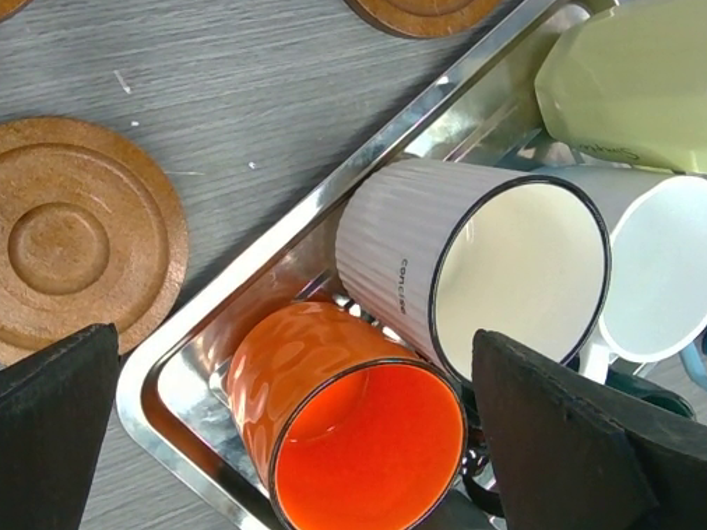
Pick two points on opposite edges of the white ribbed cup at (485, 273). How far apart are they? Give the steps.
Real size ≈ 12.0 cm
Opposite edges: (335, 255), (606, 289)
Apparent size = √((606 - 335)² + (289 - 255)²) = 273 px
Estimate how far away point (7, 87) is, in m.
0.241
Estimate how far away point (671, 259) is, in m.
0.298
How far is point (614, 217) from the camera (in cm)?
25.9
